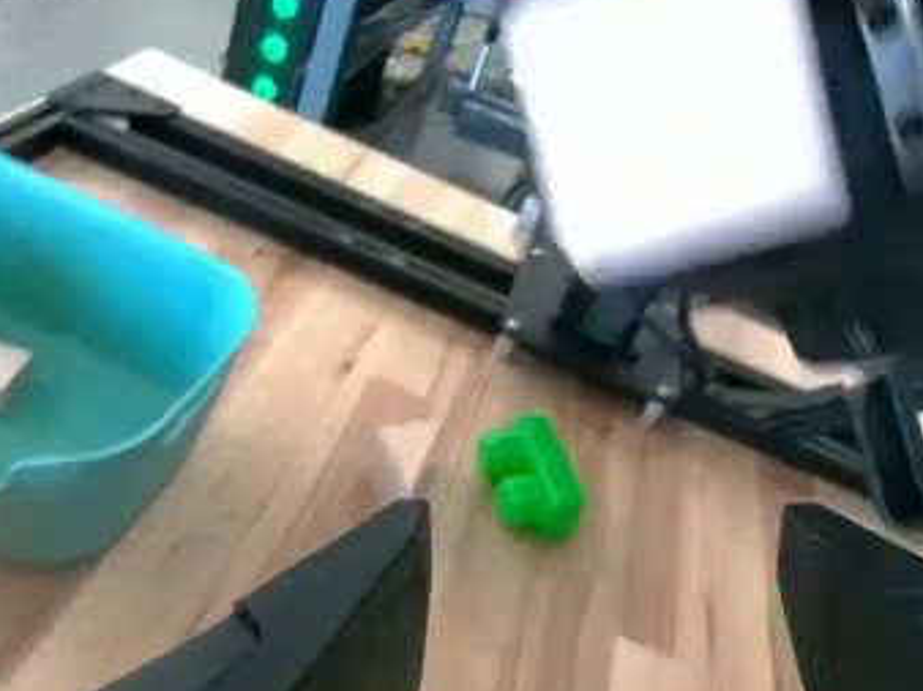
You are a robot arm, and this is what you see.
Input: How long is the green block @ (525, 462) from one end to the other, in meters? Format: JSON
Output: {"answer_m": 0.065}
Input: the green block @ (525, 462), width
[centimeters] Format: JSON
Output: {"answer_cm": 4.5}
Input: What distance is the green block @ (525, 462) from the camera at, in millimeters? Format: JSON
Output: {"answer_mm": 463}
